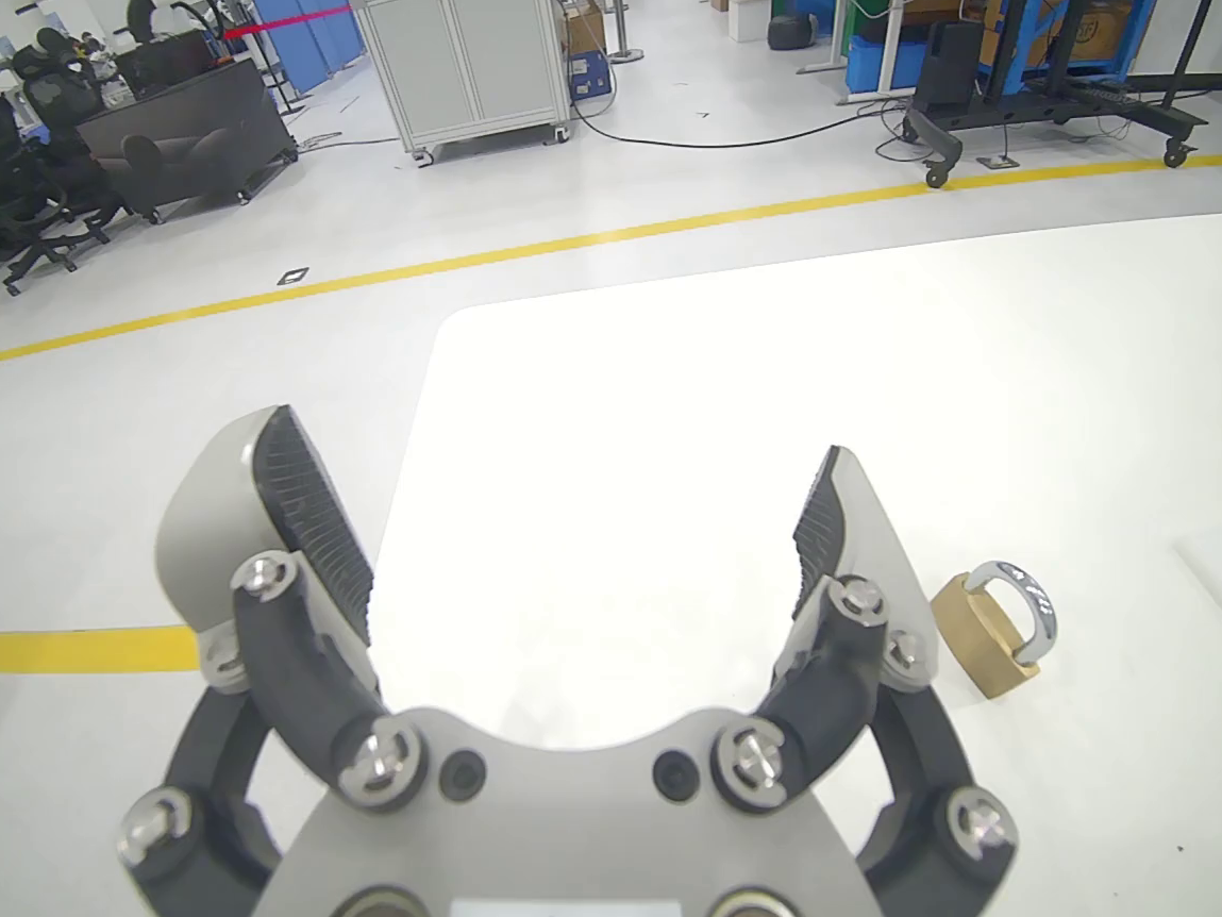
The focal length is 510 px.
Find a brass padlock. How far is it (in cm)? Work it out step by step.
Pixel: (985, 640)
Endpoints: (967, 573), (1033, 677)
Size in the image = sqrt((1033 - 967)**2 + (677 - 573)**2) = 123 px
Physical size ~ 4.5 cm
Distance from the camera = focal length * physical size / size in the image = 510 * 4.5 / 123 = 18.7 cm
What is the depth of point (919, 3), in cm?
231.5
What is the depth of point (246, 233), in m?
2.77
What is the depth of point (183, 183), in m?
3.08
